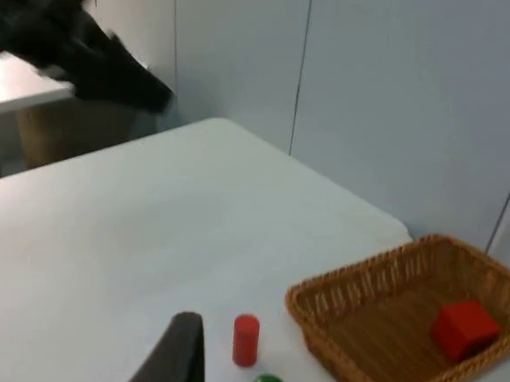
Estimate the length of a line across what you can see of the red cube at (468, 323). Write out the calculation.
Physical span ≈ 6.7 cm
Edges: (441, 347), (484, 310)
Apparent span = √((484 − 441)² + (347 − 310)²) = 57 px
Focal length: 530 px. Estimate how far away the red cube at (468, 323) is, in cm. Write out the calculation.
Distance from the camera = focal length × physical span ÷ apparent span = 530 × 6.7 ÷ 57 = 62.3 cm
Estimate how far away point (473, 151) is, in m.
0.74
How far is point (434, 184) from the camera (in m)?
0.81
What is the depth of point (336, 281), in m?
0.68
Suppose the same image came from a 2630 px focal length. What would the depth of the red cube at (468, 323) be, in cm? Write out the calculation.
Distance from the camera = focal length × physical span ÷ apparent span = 2630 × 6.7 ÷ 57 = 309.1 cm
